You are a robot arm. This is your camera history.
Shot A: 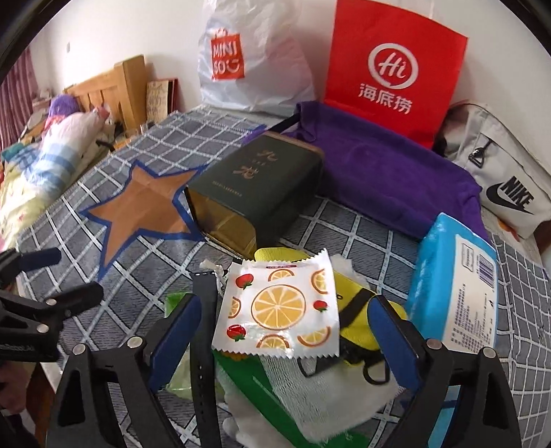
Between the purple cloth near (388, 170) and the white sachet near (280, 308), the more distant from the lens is the purple cloth.
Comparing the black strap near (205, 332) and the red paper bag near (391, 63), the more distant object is the red paper bag.
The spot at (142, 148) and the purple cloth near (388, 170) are 0.408 m apart.
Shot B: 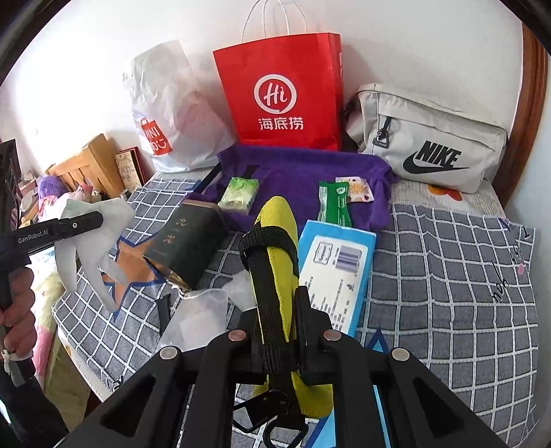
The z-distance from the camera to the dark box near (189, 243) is 0.286 m.
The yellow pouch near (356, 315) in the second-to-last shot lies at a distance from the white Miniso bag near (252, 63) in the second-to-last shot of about 0.387 m.
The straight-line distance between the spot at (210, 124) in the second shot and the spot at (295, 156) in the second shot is 0.210 m.
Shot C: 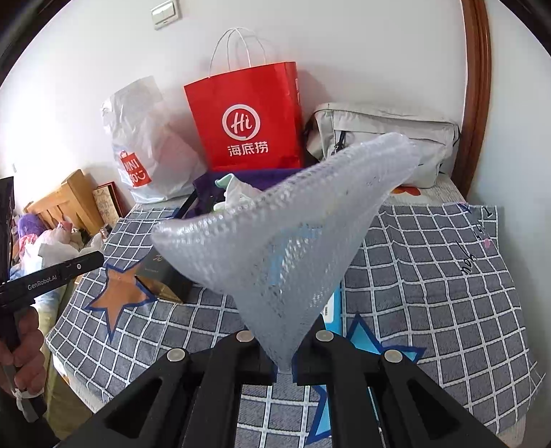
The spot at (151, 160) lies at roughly 0.439 m from the camera.
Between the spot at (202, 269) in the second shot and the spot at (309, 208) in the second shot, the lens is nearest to the spot at (202, 269) in the second shot.
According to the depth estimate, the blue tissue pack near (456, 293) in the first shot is 0.121 m from the camera.
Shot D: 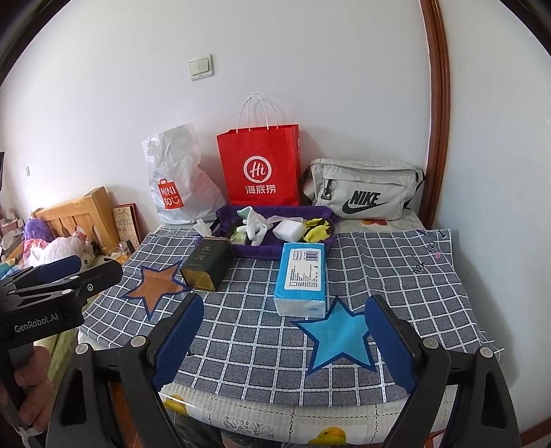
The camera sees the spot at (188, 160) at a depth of 0.603 m.
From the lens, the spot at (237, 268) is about 0.524 m away.
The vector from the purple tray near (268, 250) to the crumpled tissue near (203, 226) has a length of 0.198 m.
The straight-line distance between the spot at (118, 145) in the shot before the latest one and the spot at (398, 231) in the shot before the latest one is 0.641 m.
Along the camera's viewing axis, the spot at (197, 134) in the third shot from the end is 0.445 m out.
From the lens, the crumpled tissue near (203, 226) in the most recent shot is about 0.584 m away.
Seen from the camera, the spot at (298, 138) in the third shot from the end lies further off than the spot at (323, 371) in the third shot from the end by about 0.378 m.
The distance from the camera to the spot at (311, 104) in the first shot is 0.366 m.
